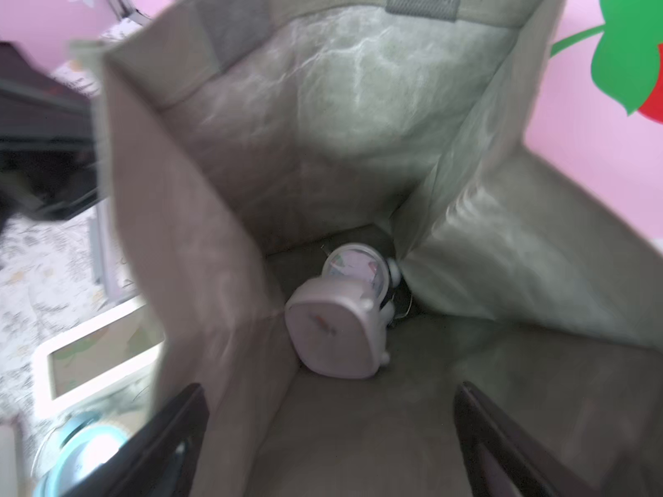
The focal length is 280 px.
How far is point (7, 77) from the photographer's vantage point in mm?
110

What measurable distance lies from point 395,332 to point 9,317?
1.551 ft

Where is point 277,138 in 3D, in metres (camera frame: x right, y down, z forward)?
(-0.037, -0.070, 0.189)

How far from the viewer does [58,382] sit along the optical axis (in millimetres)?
280

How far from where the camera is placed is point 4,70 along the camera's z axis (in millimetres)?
111

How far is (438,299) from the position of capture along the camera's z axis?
28.0 centimetres

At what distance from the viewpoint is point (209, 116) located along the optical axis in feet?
0.46

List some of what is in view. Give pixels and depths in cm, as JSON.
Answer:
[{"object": "pink clock", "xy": [337, 336], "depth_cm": 26.2}]

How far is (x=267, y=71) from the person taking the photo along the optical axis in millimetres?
148

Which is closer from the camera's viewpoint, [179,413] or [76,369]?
[179,413]

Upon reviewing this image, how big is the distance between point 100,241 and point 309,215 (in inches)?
10.30

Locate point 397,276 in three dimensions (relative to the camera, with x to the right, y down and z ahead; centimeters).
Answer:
(7.5, 2.9, 31.7)

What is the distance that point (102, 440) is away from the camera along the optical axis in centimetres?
26.5

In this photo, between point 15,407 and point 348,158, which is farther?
point 15,407

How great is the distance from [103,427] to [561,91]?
50.8cm

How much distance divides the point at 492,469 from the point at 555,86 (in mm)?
300

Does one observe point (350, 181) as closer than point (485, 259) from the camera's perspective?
No

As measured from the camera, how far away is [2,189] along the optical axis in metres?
0.13
